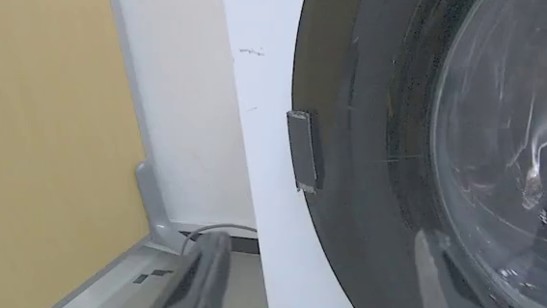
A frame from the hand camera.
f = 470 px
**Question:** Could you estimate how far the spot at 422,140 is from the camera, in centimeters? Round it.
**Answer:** About 35 centimeters.

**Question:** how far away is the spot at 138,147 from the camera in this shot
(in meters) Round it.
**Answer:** 1.09 meters or so.

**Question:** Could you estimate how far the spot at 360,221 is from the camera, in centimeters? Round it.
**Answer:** 35 centimeters, roughly.

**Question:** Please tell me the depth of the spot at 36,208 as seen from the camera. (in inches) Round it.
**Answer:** Its depth is about 34 inches.

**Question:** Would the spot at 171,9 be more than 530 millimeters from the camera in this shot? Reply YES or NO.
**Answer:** YES.

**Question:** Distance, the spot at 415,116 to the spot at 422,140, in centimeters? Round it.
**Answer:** It comes to 2 centimeters.

